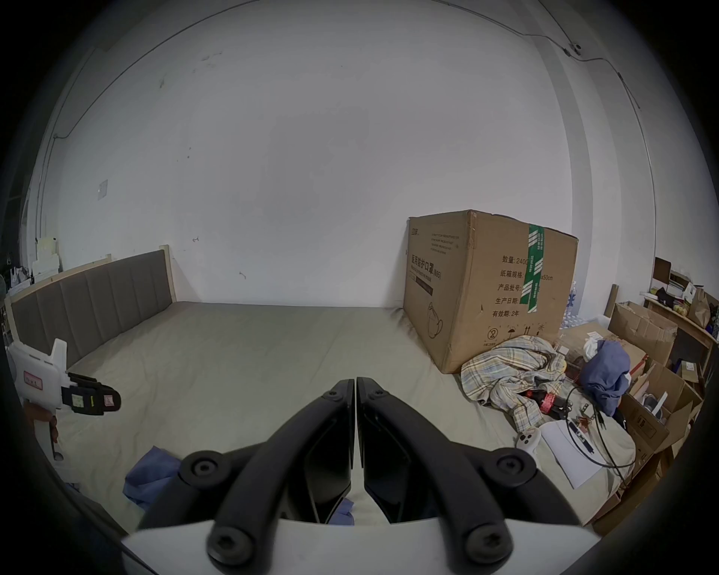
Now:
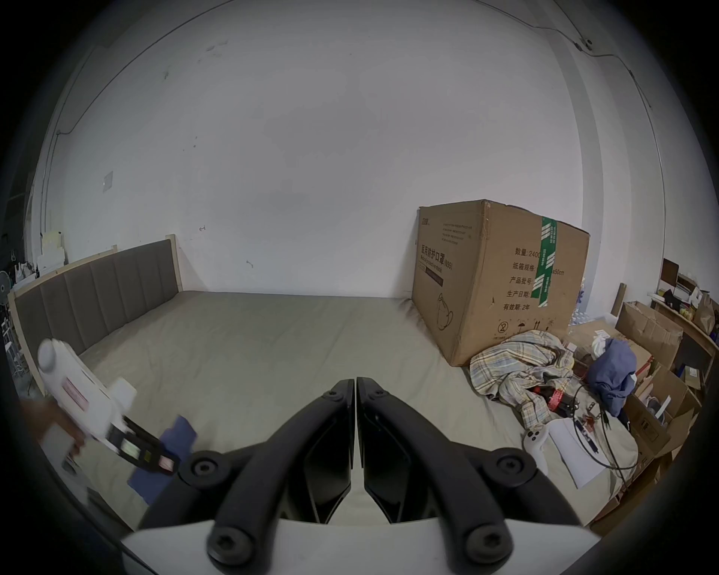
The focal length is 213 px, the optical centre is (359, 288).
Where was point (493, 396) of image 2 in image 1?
[485, 402]
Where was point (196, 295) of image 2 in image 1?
[189, 306]
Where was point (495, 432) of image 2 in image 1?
[487, 437]
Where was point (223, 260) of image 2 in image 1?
[216, 271]
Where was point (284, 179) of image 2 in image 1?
[276, 191]
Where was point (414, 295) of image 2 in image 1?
[405, 305]
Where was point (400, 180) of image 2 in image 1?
[390, 191]
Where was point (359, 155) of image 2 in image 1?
[350, 167]
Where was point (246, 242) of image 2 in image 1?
[239, 254]
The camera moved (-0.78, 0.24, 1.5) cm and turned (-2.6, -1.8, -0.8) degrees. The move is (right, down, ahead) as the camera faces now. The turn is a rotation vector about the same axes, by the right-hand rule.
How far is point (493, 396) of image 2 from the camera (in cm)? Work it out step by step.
Same point in image 1: (485, 402)
Lens distortion: too large to triangulate
Depth ≈ 43.6 cm
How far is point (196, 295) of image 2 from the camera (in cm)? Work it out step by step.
Same point in image 1: (189, 306)
Lens distortion: too large to triangulate
Depth ≈ 104.8 cm
